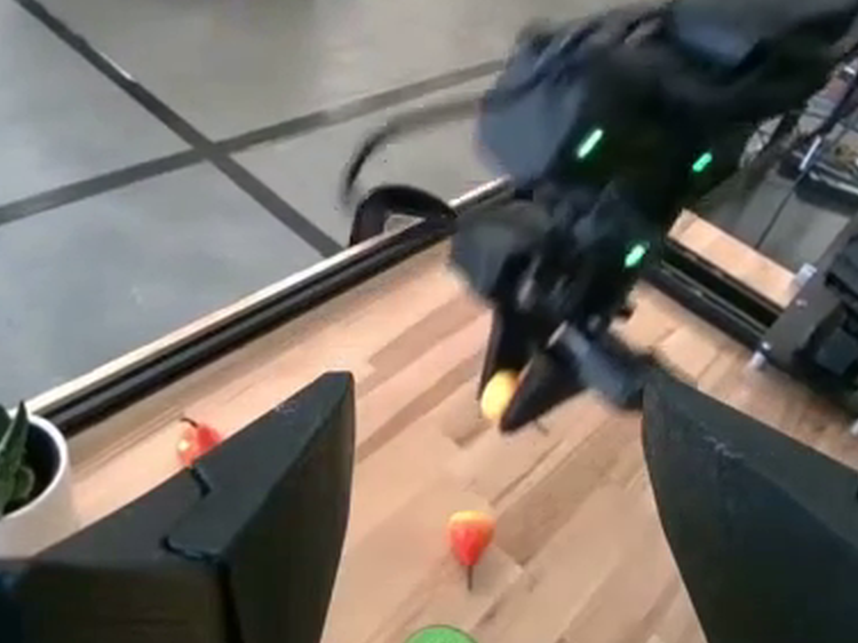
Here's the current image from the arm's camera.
How far apart are the fingertips and the white pot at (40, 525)? A rough figure will do.
=> 38 centimetres
